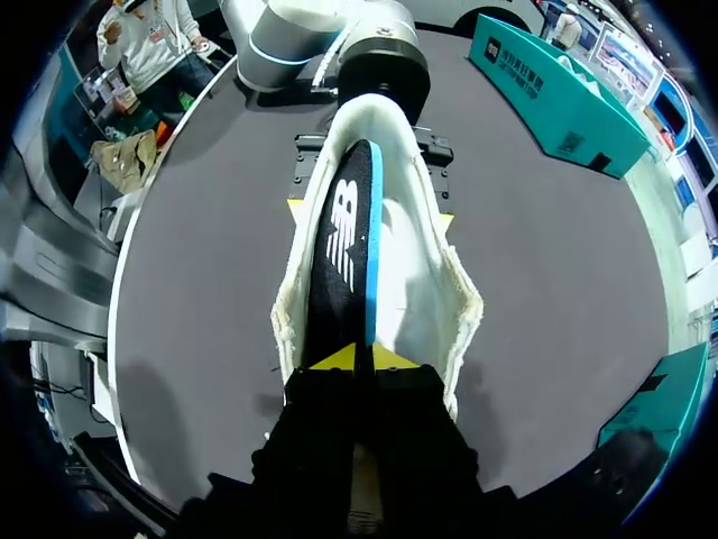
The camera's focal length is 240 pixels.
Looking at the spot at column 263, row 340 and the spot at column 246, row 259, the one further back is the spot at column 246, row 259.
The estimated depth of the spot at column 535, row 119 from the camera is 258 millimeters.
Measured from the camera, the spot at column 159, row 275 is 198 millimeters away.
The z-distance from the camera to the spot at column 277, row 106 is 294 millimeters.
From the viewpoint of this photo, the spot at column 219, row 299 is 189 millimeters away.
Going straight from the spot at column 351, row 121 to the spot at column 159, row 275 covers 261 millimeters.
